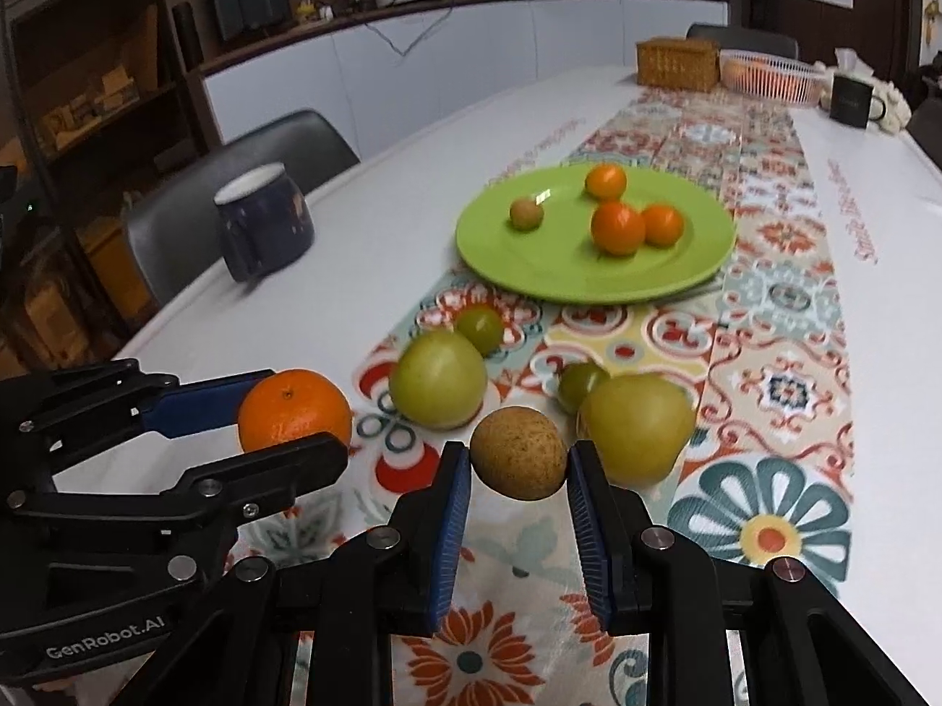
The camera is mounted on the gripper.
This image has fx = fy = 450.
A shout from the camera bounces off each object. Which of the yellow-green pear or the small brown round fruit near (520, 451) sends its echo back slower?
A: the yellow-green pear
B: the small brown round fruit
A
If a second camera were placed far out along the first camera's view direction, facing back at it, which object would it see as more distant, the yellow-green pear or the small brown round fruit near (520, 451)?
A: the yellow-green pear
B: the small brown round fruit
B
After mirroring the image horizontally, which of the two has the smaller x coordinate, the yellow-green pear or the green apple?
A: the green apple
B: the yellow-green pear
B
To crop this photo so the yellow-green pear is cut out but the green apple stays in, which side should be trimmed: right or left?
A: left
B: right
B
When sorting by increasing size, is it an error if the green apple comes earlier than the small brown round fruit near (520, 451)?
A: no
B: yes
B
